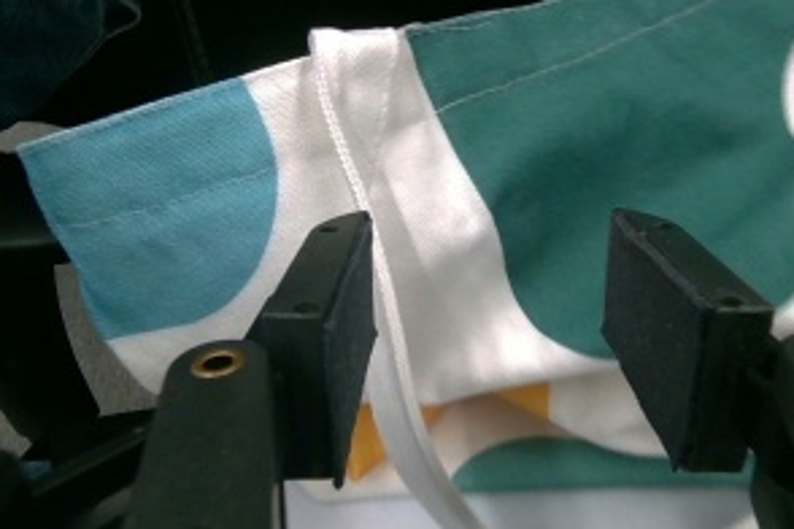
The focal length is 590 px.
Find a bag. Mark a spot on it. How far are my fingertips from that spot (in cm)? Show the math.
Where the fingertips would meet: at (488, 250), depth ≈ 11.2 cm
Bag: at (754, 90), depth ≈ 18.5 cm
Forward = object depth - fingertip depth = 18.5 - 11.2 = 7.3 cm
Right of the fingertips ≈ 9.0 cm
Down from the fingertips ≈ -4.6 cm
Distance = √(forward² + right² + down²) = √(7.3² + 9.0² + (-4.6)²) = 12.5 cm
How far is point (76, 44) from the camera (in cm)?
28.9
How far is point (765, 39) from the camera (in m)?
0.187
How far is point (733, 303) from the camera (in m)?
0.071
